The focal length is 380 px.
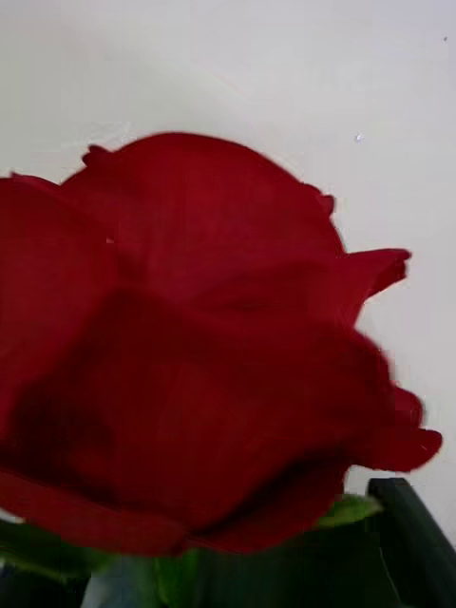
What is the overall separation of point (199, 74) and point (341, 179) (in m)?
0.047

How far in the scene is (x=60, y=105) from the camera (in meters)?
0.094

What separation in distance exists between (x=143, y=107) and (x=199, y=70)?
0.018m

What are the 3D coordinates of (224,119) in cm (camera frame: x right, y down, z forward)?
(0.0, -5.0, 10.0)

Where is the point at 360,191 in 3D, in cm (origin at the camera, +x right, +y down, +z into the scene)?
(3.9, -3.3, 10.6)

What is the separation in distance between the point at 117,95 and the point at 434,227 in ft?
0.316

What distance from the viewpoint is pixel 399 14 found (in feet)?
0.338

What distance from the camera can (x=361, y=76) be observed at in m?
0.103

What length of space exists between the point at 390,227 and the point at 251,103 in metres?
0.053

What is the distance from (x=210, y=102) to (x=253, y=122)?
12mm

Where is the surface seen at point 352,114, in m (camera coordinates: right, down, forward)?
(0.036, -0.054, 0.104)

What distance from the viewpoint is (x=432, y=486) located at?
0.117 m

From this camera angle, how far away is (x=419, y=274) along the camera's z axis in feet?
0.362

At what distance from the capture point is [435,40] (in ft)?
0.345

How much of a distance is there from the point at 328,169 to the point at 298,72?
27mm

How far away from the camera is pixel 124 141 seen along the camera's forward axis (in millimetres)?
97

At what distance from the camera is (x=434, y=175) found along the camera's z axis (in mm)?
108

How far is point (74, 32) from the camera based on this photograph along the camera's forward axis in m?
0.093
